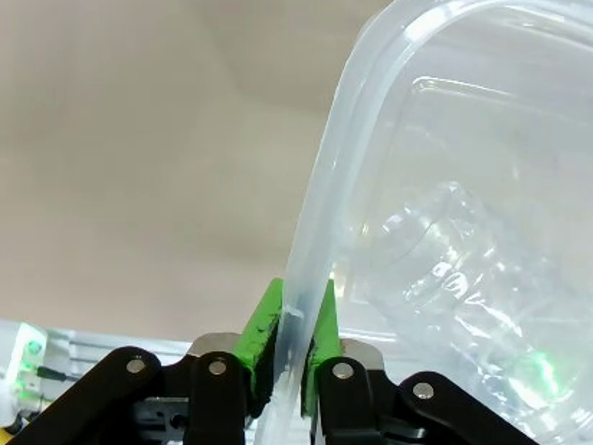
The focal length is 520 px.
| depth of pixel (341, 20) (inches) | 11.3 |
| camera-to-pixel (65, 6) distance (inches) | 10.0 |
| pixel (79, 235) z distance from camera (inches) | 13.2 |
| dist pixel (98, 235) to pixel (65, 133) (inches) | 3.0 |
| depth of pixel (79, 5) (inches) | 10.0 |
| distance from camera to pixel (98, 235) (inches) | 13.3 |
| depth reading for pixel (65, 133) (inches) | 11.6 |
